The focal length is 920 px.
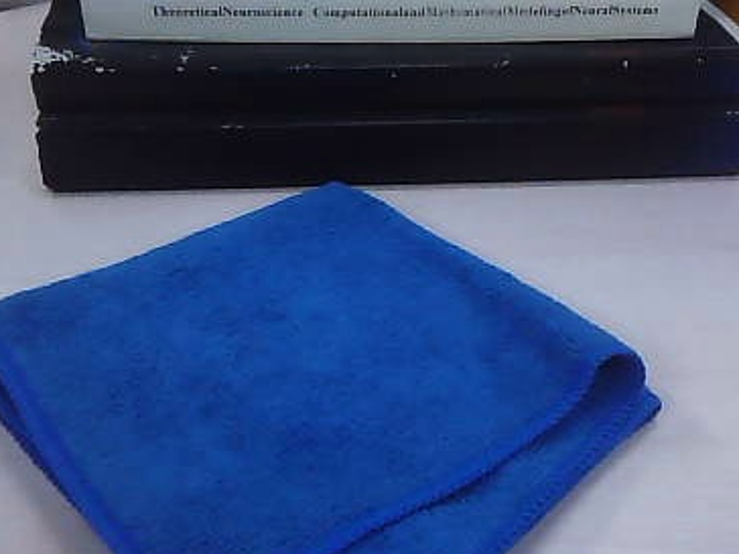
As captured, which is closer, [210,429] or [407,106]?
[210,429]

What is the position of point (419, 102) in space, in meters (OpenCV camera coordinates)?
(0.020, -0.072, 0.379)

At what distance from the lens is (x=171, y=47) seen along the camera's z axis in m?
0.369

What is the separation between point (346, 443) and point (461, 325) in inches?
2.47

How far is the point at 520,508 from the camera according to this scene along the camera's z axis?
0.786ft

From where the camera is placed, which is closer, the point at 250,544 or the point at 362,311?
the point at 250,544

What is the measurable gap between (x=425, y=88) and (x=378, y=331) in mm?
128

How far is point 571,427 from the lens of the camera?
263 mm

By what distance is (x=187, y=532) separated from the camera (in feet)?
0.724

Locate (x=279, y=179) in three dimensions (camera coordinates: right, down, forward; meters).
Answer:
(-0.037, -0.040, 0.380)

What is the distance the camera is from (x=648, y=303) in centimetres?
33.3

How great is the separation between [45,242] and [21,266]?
0.66 inches

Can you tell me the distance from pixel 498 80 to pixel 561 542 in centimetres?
20.1

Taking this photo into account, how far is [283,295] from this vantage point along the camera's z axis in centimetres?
30.2

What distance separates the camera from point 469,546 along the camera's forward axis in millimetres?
227

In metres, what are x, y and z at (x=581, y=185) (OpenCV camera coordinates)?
(0.091, -0.039, 0.396)

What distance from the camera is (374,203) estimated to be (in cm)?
34.8

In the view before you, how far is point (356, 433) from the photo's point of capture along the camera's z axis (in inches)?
10.06

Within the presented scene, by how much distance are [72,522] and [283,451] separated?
0.058 m

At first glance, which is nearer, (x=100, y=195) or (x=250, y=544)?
(x=250, y=544)

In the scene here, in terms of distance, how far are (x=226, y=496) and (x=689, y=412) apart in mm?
147
